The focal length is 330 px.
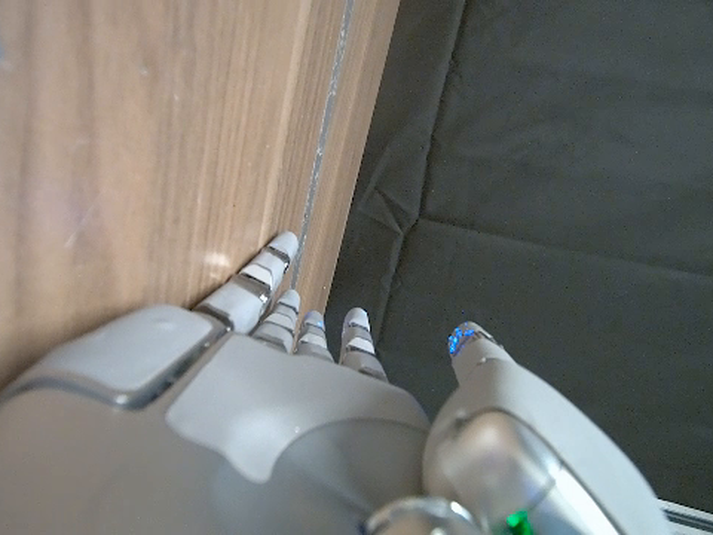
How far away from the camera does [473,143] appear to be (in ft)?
1.541

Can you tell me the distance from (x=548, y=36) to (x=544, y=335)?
382 mm

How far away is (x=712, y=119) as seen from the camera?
43.2 centimetres

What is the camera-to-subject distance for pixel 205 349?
0.232 ft

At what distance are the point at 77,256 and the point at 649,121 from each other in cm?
59.2

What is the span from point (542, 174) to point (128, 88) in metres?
0.510

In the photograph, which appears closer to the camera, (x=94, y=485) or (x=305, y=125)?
(x=94, y=485)

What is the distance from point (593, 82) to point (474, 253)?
0.240m

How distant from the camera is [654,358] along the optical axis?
520 mm

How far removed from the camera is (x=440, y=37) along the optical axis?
44.1 cm

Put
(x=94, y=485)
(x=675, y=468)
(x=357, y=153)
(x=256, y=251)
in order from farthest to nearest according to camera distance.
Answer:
(x=675, y=468), (x=357, y=153), (x=256, y=251), (x=94, y=485)

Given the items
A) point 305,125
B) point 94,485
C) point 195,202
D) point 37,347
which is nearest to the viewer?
point 94,485

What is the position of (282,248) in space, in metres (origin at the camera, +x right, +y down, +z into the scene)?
(-0.038, -0.008, 0.166)

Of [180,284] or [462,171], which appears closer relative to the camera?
[180,284]

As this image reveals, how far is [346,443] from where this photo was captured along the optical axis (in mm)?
60

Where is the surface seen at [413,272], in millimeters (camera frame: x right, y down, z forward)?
(90, 8, 529)

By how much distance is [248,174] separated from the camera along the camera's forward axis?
0.451 feet

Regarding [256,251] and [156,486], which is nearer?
[156,486]

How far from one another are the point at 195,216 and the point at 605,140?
0.528m

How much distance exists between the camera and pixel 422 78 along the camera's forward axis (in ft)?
1.494

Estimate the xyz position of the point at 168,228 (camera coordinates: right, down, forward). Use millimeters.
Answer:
(-55, -11, 95)

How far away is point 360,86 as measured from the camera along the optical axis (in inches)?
13.04

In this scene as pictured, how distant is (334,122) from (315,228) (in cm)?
8.3
